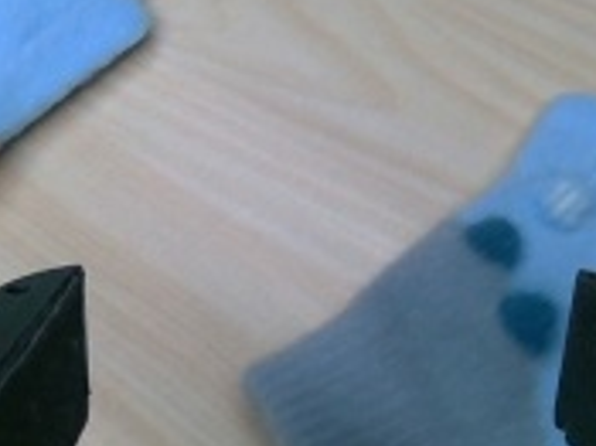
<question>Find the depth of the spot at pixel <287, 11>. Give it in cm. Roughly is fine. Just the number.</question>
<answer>22</answer>
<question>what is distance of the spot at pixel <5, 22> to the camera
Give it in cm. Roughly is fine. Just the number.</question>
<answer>21</answer>
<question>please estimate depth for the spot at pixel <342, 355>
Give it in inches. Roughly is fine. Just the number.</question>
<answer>6</answer>
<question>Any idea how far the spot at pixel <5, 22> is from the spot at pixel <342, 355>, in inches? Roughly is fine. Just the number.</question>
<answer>5</answer>
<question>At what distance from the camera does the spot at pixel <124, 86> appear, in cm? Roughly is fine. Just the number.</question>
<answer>21</answer>
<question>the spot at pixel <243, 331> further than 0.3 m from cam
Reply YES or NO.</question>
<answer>NO</answer>
